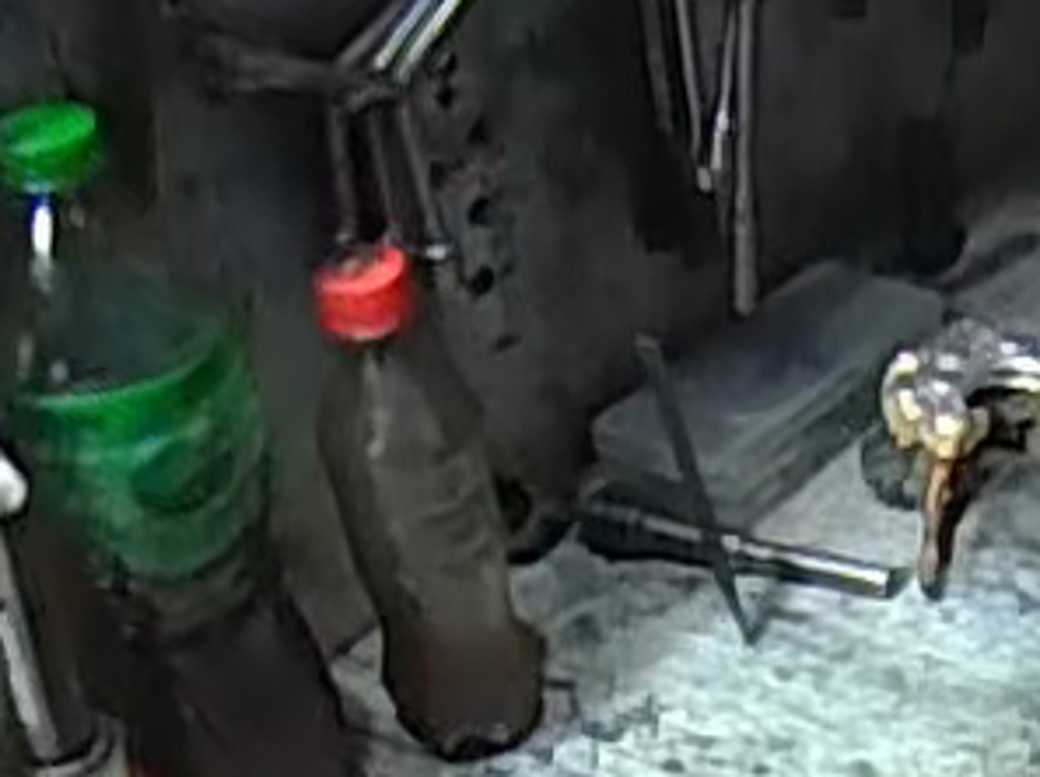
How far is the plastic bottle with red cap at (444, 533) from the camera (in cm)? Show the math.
Endpoints: (350, 250), (489, 757)
True span ≈ 17.8 cm
Span in the image = √((489 − 350)² + (757 − 250)²) = 526 px
Focal length ≈ 2170 px
Distance from the camera = focal length × true span / span in the image = 2170 × 17.8 / 526 = 73.4 cm
